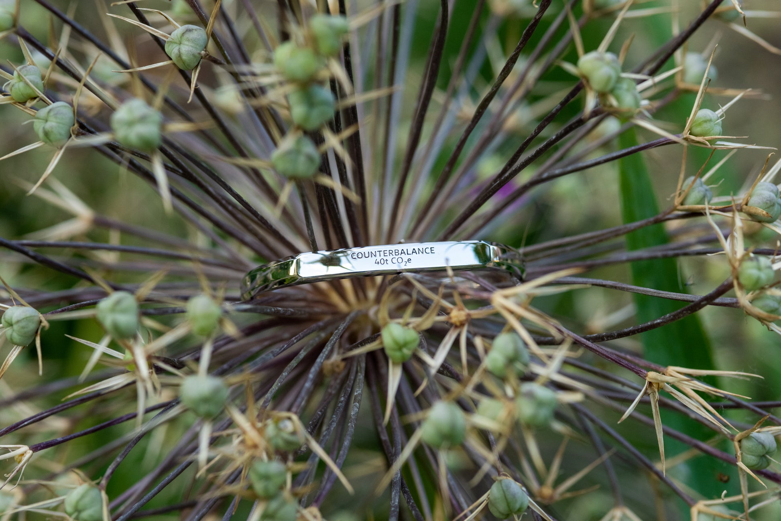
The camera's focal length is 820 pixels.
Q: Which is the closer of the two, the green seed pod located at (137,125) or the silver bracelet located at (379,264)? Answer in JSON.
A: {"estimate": "green seed pod"}
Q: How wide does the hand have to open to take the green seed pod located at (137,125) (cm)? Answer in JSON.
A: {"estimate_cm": 1.1}
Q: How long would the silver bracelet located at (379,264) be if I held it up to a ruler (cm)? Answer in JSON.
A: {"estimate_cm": 6.2}
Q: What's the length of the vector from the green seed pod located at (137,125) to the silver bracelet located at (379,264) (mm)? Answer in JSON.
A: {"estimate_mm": 61}
